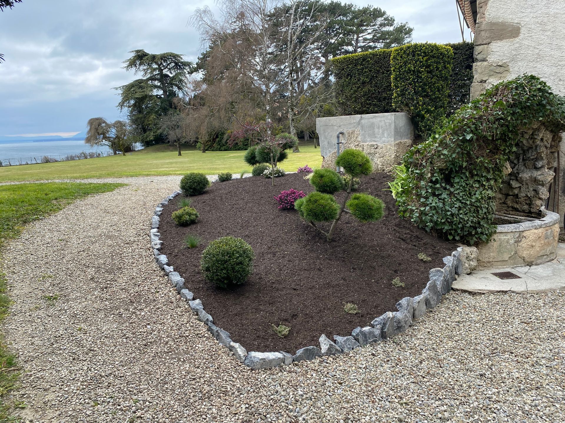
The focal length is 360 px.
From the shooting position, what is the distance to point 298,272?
4.86 meters

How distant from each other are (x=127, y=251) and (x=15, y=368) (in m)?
3.07

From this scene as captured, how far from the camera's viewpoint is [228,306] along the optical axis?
13.9 ft

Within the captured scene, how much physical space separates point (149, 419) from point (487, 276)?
506 centimetres

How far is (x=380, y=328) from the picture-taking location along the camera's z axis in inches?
150

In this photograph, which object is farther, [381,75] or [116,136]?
[116,136]

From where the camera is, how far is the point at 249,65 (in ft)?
82.7

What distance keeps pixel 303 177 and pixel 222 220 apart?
3067 mm

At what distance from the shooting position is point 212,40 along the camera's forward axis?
86.0 feet

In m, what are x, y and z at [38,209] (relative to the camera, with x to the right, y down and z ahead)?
(-5.86, -0.06, 8.52)

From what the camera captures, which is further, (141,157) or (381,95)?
(141,157)

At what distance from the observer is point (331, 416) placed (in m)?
2.75

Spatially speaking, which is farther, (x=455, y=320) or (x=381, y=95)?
(x=381, y=95)

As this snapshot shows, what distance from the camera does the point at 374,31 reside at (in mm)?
30750

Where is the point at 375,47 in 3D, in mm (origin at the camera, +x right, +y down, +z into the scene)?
(8134, -14379, 31031)

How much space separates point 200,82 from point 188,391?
30.4 meters

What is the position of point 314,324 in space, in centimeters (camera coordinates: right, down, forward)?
(35, 123, 387)

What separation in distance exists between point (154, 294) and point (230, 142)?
28.1 m

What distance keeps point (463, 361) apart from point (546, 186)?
516 cm

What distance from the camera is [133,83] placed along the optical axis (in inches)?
1483

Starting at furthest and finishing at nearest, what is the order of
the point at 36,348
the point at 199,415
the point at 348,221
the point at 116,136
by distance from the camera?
the point at 116,136, the point at 348,221, the point at 36,348, the point at 199,415

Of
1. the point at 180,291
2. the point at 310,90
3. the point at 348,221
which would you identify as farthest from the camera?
the point at 310,90

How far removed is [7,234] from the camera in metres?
6.92
